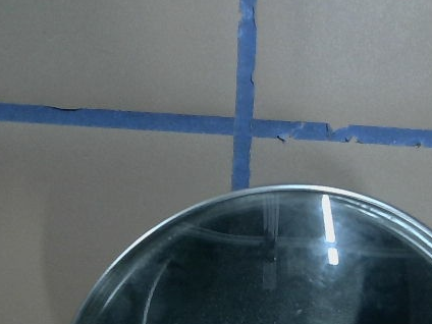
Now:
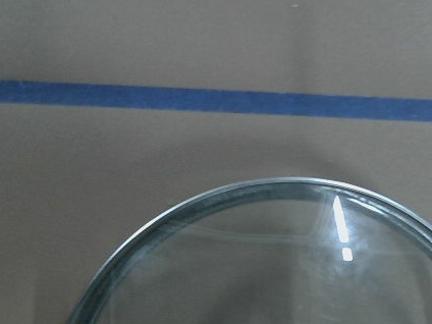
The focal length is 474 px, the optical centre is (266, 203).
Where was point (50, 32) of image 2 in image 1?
out of view
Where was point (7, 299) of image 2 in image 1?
out of view
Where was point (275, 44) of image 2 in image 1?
out of view
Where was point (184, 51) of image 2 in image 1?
out of view
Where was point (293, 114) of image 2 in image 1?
out of view
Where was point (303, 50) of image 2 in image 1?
out of view
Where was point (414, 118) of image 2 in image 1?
out of view
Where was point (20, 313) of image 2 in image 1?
out of view
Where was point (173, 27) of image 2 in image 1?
out of view
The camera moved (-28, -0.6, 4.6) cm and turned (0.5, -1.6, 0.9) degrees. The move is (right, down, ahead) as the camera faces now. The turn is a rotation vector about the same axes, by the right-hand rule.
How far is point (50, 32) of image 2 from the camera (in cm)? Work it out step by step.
In image 1: out of view, so can't triangulate
Depth ≈ 20.4 cm
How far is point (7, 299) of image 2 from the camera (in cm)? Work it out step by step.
In image 1: out of view, so can't triangulate
Depth ≈ 20.6 cm
